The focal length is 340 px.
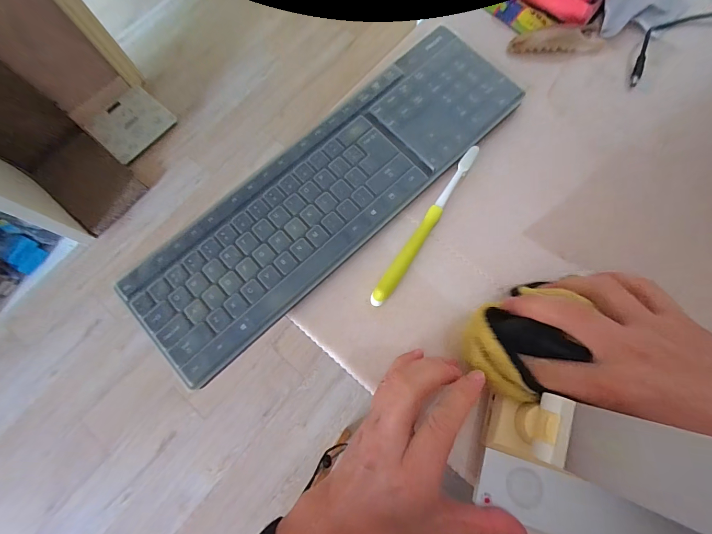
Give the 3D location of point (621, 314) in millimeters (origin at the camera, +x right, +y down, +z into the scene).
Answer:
(185, 33, 235)

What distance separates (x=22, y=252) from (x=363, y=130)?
3.924 ft

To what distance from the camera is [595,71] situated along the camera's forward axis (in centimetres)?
37.5

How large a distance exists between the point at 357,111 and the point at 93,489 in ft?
4.195

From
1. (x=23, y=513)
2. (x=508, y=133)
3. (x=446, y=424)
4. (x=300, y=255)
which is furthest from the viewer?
(x=23, y=513)

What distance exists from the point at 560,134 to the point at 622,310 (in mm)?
208

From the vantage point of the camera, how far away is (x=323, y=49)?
4.385ft

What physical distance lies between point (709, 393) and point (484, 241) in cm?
18.3

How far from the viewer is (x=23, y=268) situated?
101.2 centimetres

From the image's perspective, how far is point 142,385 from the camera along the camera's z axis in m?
1.038

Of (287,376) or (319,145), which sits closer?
(319,145)

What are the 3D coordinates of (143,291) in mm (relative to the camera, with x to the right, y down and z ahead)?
(-188, 22, 299)

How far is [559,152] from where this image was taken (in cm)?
34.9

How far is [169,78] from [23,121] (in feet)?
1.593

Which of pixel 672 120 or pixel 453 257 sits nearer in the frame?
pixel 453 257

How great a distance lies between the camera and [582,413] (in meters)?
0.215

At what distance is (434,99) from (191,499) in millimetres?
1172

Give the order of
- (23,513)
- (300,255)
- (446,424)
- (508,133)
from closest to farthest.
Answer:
(446,424), (300,255), (508,133), (23,513)

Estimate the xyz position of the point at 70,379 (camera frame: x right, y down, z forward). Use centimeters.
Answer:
(-88.8, 35.0, 104.8)

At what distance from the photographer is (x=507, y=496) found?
252mm

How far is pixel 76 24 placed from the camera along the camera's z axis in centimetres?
102.5

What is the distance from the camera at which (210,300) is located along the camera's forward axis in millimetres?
295

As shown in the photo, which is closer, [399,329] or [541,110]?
[399,329]
